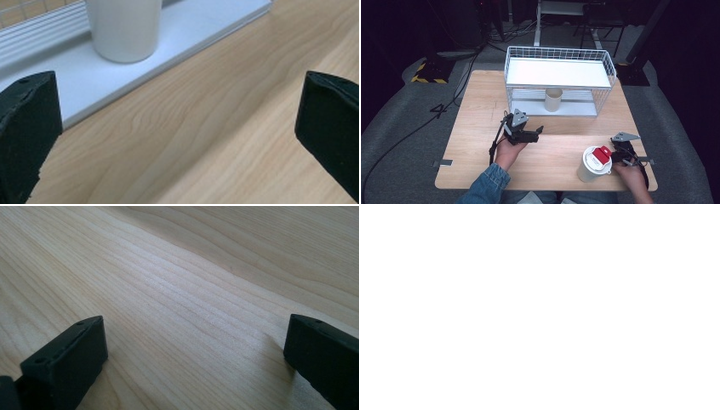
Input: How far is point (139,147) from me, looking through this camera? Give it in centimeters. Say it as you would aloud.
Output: twenty-three centimetres
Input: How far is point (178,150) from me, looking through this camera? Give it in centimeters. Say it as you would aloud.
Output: twenty-three centimetres
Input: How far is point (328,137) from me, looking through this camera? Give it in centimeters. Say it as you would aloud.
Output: eight centimetres
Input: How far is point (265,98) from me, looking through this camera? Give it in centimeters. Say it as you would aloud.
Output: twenty-eight centimetres
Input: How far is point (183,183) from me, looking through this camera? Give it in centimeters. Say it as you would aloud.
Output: twenty-one centimetres
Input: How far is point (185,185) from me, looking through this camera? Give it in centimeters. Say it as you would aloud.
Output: twenty-one centimetres
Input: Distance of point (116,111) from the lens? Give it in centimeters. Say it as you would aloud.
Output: twenty-five centimetres
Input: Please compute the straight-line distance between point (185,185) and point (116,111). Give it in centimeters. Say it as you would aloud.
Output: nine centimetres
